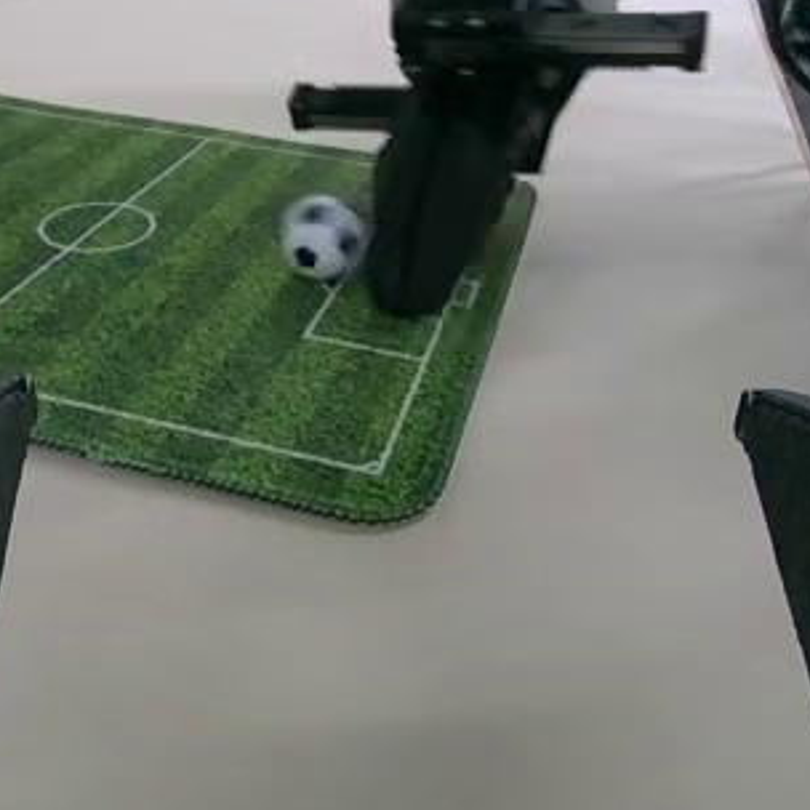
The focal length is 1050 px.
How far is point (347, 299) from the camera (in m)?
0.271
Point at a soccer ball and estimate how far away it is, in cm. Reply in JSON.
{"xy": [323, 238], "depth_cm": 27.4}
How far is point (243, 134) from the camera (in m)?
0.382
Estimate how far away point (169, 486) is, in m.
0.204
